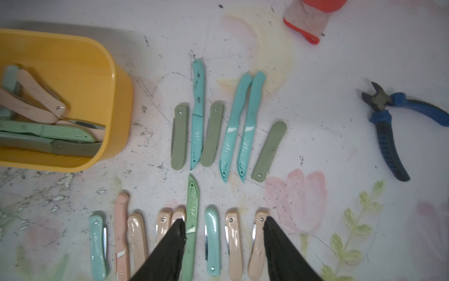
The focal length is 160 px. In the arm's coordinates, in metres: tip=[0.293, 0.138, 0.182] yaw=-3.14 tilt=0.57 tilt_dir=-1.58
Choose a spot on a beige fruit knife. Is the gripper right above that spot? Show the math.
Beige fruit knife: pixel (233, 224)
Where the gripper would land: (222, 182)
Error right in the picture ≈ 0.017 m
Error up in the picture ≈ -0.061 m
Picture right, in the arm's axes = (cos(yaw), sin(yaw)) = (cos(-3.14), sin(-3.14)) = (-1.000, -0.002)
Picture up, in the arm's axes = (-sin(yaw), cos(yaw)) = (0.002, -1.000)
Move = error right * picture right + error up * picture up = 0.017 * (-1.000, -0.002) + (-0.061) * (0.002, -1.000) = (-0.017, 0.061) m
Target = tip + move = (0.293, 0.138) + (-0.017, 0.061) = (0.276, 0.199) m
Length of the move = sqrt((-0.017)^2 + 0.061^2) = 0.063 m
Lined up (within 0.02 m)? 0.063 >= 0.02, so no
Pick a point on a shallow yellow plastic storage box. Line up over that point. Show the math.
Shallow yellow plastic storage box: pixel (70, 61)
Where the gripper would land: (222, 182)
Error right in the picture ≈ -0.255 m
Error up in the picture ≈ 0.183 m
Picture right, in the arm's axes = (cos(yaw), sin(yaw)) = (cos(-3.14), sin(-3.14)) = (-1.000, -0.002)
Picture up, in the arm's axes = (-sin(yaw), cos(yaw)) = (0.002, -1.000)
Move = error right * picture right + error up * picture up = -0.255 * (-1.000, -0.002) + 0.183 * (0.002, -1.000) = (0.255, -0.182) m
Target = tip + move = (0.293, 0.138) + (0.255, -0.182) = (0.548, -0.044) m
Length of the move = sqrt(0.255^2 + (-0.182)^2) = 0.313 m
Lined up already (within 0.02 m)? 0.313 >= 0.02, so no
